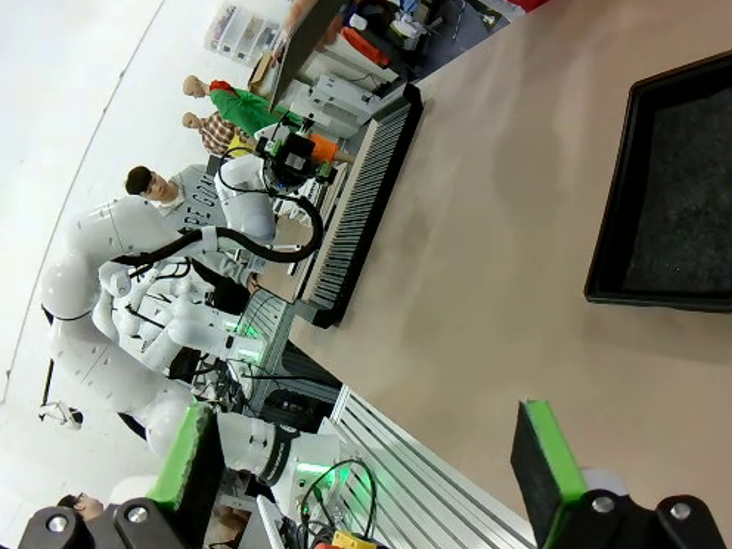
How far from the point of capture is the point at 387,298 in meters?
0.79

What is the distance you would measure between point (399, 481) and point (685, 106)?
0.71 meters

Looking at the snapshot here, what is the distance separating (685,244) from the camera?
0.31 m

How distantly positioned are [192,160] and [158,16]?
158.7 centimetres

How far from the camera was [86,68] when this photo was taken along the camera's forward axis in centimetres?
461.4

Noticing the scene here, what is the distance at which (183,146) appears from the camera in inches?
202.55

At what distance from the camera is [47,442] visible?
166.37 inches

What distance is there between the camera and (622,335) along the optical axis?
354mm

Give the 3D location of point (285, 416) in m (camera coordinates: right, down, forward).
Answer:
(-0.354, 0.634, 2.283)

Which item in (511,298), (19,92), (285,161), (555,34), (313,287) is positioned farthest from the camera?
(19,92)

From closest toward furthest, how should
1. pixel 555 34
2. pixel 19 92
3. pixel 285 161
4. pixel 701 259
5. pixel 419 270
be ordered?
pixel 701 259 → pixel 555 34 → pixel 419 270 → pixel 285 161 → pixel 19 92

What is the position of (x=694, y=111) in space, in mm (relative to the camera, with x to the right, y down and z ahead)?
(250, -122, 335)

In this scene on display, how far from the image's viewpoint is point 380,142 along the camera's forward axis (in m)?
1.05

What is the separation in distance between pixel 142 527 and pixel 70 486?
469.0 centimetres

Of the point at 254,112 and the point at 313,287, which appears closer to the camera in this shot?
the point at 313,287

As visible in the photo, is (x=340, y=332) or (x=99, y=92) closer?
(x=340, y=332)

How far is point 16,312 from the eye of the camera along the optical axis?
458.3 cm

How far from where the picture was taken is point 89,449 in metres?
4.50

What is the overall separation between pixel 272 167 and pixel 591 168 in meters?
0.57

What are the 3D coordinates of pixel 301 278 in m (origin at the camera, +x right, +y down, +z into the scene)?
(-0.240, 0.014, 1.976)

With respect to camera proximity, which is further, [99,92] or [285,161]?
[99,92]

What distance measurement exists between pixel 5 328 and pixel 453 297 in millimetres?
5483

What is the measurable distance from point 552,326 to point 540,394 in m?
0.06
